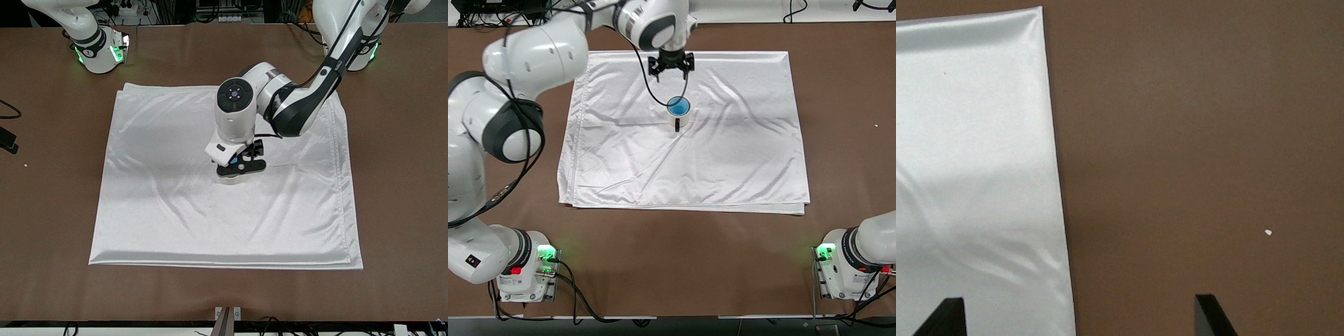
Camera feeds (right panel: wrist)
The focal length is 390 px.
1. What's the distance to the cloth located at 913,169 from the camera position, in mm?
The cloth located at 913,169 is at a depth of 557 millimeters.
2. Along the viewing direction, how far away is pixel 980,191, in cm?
From the lens, pixel 980,191 is about 56.5 centimeters away.
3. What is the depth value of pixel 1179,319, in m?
The distance from the camera to pixel 1179,319 is 0.600 meters.
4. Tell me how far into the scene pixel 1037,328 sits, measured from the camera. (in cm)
The range from the camera to pixel 1037,328 is 59.2 centimeters.
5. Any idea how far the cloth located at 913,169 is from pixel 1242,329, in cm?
The distance from the cloth located at 913,169 to pixel 1242,329 is 55.1 centimeters.
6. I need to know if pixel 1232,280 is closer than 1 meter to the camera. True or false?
True.
